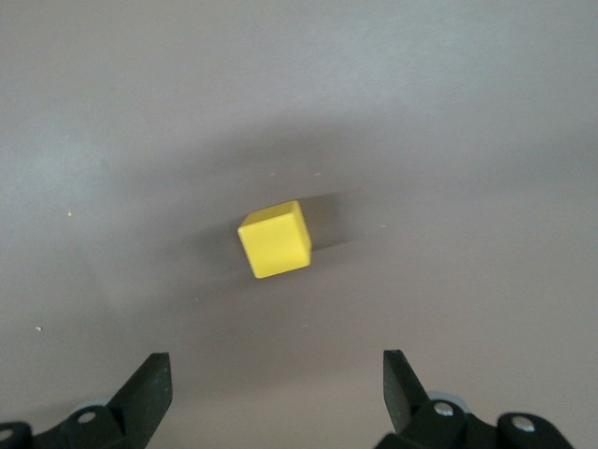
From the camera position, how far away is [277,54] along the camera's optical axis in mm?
307

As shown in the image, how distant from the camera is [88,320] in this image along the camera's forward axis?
40.5 centimetres

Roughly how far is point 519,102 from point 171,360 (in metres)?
0.440

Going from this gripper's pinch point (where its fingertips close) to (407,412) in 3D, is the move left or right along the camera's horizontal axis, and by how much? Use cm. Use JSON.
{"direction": "right", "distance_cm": 4.5}

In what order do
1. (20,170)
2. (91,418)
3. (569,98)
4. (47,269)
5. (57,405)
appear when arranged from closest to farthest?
(91,418), (569,98), (20,170), (47,269), (57,405)

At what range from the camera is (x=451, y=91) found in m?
0.307

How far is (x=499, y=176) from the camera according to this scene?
0.326m

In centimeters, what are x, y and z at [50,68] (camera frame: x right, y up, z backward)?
(-22.6, 14.2, -32.3)

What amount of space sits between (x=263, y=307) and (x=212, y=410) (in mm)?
159

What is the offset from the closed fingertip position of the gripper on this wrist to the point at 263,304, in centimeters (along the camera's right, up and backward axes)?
(-3.0, -2.4, -22.1)

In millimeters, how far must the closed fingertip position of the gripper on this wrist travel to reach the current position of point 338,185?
206

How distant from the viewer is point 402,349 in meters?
0.390

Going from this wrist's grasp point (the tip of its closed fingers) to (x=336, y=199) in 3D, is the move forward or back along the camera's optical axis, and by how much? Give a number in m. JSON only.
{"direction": "forward", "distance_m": 0.180}

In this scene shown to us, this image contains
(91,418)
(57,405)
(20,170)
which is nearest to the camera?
(91,418)

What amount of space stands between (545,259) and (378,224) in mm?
166

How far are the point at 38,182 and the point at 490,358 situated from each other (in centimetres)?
50.2

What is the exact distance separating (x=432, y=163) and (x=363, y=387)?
0.259 metres

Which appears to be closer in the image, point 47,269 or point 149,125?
point 149,125

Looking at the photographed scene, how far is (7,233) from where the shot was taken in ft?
1.237

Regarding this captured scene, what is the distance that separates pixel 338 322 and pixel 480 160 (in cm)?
21.1

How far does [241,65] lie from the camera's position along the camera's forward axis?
0.312m

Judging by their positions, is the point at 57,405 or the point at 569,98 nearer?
the point at 569,98

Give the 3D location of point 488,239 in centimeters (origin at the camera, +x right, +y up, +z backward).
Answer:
(18.0, -1.3, -34.6)

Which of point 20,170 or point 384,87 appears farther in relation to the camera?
point 20,170

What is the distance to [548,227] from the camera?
338 mm

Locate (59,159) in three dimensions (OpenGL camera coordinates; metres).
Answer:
(-0.235, 0.065, -0.349)

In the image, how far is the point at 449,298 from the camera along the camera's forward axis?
0.368 metres
